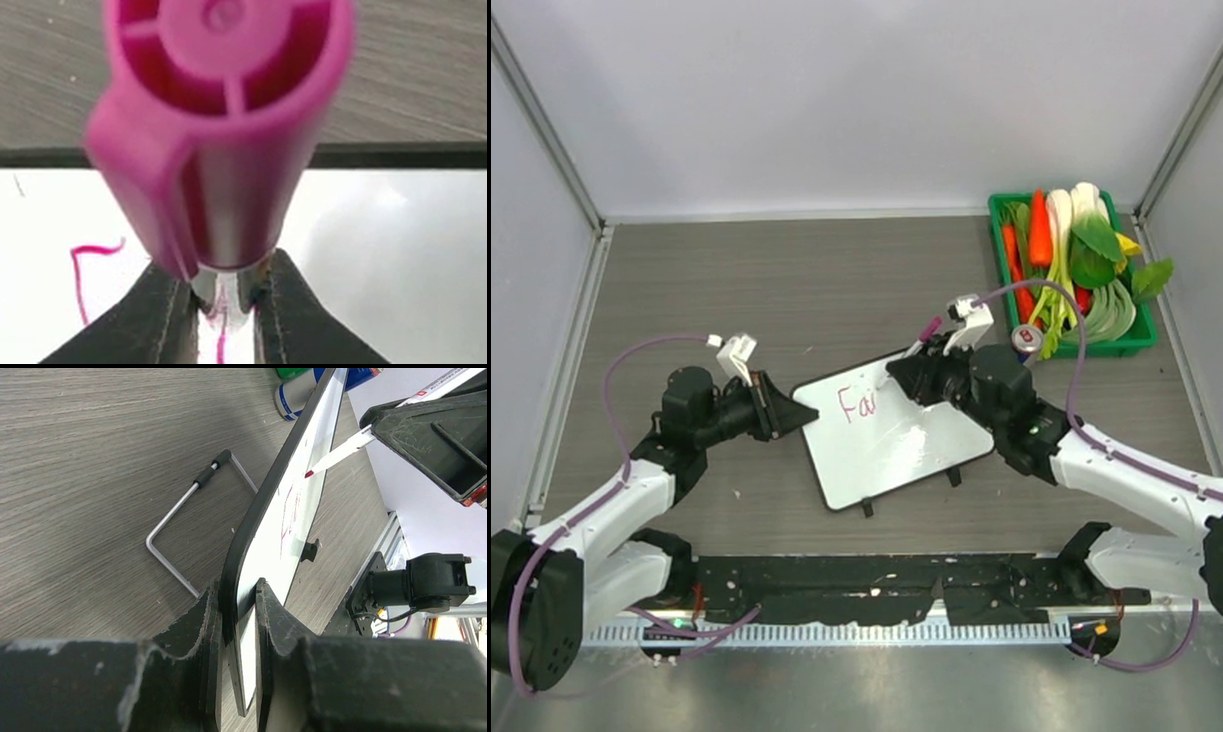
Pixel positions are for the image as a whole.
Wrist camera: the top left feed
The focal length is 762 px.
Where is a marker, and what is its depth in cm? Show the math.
Location: (221, 78)
Endpoints: (112, 78), (328, 104)
Size in pixels = √((328 - 112)² + (104 - 78)²) = 218 px
Actual size ≈ 1.8 cm
Depth = focal length · actual size / size in pixels = 762 · 1.8 / 218 = 6.3 cm
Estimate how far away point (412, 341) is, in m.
0.19
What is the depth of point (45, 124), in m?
0.46
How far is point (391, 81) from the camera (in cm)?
35.2
